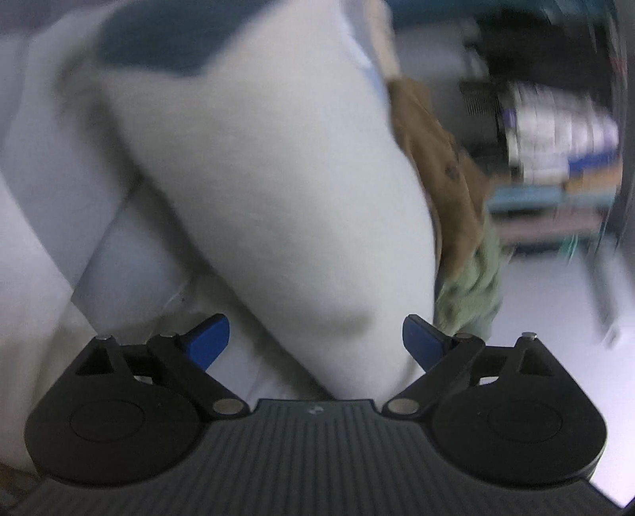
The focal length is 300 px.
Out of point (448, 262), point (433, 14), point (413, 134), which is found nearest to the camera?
point (413, 134)

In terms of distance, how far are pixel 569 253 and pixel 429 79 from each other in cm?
166.0

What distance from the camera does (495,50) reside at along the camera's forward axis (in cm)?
96.3

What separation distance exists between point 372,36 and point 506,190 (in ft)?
4.46

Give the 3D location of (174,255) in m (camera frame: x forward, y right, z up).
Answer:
(0.143, -0.074, -0.003)

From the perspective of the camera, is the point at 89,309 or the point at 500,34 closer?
the point at 89,309

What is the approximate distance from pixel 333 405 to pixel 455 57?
2.47 meters

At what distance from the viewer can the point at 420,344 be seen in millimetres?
119

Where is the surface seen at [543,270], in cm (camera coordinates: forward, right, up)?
(196.2, 187.7, -16.9)

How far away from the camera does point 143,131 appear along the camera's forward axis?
0.09 meters

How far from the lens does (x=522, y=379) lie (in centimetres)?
6.0

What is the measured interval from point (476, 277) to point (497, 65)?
3.852ft

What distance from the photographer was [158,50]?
0.07 metres

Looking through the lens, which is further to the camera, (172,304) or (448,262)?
(448,262)

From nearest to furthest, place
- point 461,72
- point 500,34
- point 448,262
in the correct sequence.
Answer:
point 448,262, point 500,34, point 461,72

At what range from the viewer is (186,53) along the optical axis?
2.74 inches

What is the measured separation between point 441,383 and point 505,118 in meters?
1.56

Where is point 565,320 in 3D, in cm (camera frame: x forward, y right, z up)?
(159.6, 184.4, -52.6)

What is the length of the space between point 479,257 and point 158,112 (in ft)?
2.86

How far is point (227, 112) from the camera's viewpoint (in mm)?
86

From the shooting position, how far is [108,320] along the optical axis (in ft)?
0.36

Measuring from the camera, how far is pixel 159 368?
8.0 centimetres

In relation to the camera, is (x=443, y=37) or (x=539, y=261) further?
(x=539, y=261)
